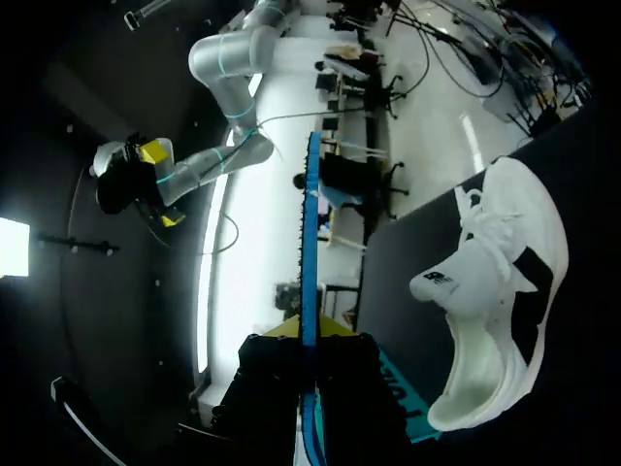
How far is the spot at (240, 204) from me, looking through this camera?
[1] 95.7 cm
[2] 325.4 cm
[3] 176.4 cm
[2]
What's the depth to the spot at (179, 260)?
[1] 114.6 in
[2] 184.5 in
[1]
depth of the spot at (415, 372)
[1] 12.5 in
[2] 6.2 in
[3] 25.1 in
[1]
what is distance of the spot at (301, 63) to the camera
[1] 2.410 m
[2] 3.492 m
[2]
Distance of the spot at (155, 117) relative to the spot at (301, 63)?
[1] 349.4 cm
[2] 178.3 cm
[1]
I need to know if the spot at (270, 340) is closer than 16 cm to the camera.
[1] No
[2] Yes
[2]
